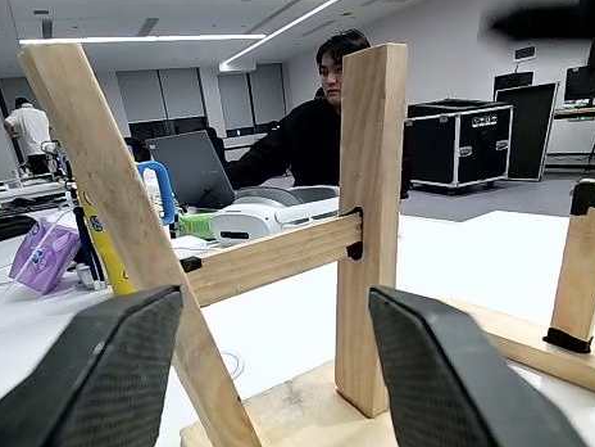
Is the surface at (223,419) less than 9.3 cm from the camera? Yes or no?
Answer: no
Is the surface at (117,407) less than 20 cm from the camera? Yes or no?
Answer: yes
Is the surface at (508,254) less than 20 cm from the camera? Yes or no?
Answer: no
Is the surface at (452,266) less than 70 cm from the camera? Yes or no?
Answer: yes
